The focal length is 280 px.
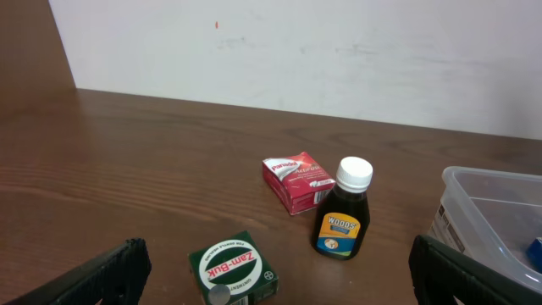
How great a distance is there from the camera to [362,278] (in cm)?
27.4

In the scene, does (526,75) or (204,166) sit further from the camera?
(526,75)

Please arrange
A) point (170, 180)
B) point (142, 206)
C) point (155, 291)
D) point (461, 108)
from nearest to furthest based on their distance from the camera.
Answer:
point (155, 291)
point (142, 206)
point (170, 180)
point (461, 108)

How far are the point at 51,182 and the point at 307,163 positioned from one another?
0.346m

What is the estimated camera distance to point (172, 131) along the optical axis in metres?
0.505

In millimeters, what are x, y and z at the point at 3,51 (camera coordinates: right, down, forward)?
(-489, -185, 496)

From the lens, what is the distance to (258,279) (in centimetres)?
23.9

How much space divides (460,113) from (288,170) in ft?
1.430

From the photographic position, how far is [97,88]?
64.8 cm

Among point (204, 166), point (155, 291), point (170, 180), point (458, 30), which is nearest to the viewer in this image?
point (155, 291)

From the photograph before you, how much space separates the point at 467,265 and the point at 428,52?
21.73 inches

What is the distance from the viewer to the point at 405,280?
27.4 centimetres

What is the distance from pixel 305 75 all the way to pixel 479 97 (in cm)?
35.3

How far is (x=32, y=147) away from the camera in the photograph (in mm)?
431

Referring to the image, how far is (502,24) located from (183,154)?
1.946 ft

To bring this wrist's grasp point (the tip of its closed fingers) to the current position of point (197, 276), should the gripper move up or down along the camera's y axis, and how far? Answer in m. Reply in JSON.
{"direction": "down", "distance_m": 0.073}

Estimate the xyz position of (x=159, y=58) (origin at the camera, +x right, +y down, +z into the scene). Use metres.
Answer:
(-0.245, -0.203, 0.590)

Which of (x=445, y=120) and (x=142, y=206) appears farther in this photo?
(x=445, y=120)

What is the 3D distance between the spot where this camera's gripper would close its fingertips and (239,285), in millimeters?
160

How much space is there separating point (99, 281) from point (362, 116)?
592 mm

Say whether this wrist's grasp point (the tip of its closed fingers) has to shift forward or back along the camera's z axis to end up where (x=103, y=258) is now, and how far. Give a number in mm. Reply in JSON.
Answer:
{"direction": "back", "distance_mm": 21}

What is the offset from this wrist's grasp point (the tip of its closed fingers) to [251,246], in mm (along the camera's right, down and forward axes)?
(-20, 56, 170)

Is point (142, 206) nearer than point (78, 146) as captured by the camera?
Yes

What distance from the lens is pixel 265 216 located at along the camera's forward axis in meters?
0.338

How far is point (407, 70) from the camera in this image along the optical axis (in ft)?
1.762

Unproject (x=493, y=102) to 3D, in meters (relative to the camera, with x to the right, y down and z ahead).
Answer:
(0.444, -0.101, 0.549)

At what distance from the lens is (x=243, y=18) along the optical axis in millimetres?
525
